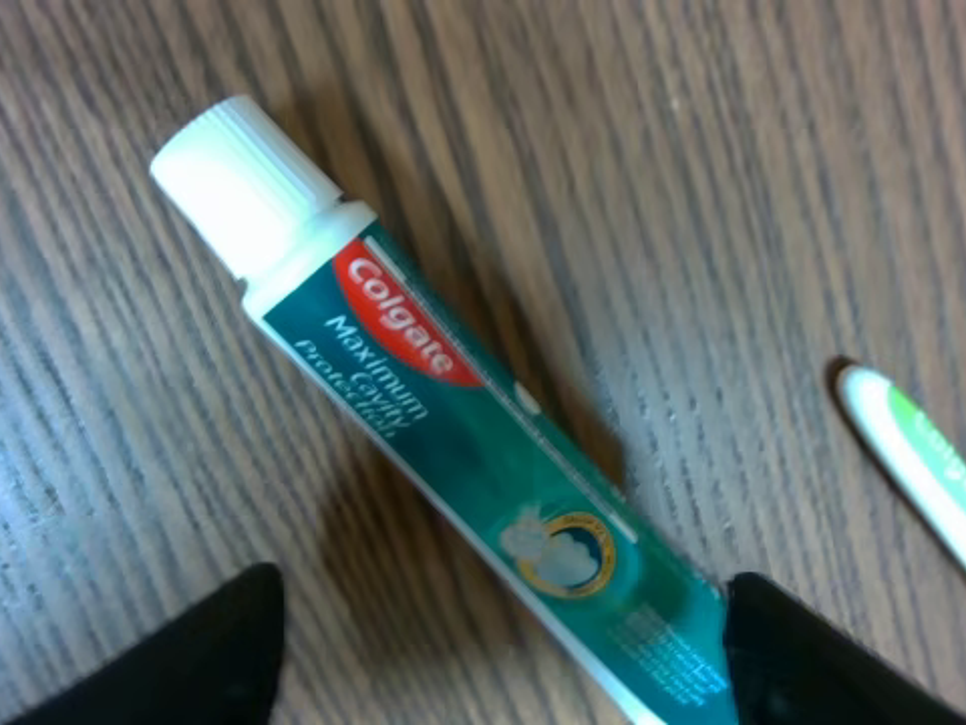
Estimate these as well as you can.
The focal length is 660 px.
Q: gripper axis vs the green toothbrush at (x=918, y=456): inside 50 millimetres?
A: Nope.
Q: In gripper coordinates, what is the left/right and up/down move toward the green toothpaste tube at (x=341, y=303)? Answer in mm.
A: Left by 22 millimetres, up by 41 millimetres.
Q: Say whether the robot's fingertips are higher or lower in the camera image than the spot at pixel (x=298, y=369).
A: Lower.
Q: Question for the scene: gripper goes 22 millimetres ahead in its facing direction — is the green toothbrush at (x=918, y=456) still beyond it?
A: Yep.
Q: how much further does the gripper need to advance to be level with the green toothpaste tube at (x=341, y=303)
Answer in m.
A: Approximately 0.012 metres.
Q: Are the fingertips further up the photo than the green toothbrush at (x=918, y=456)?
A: Nope.
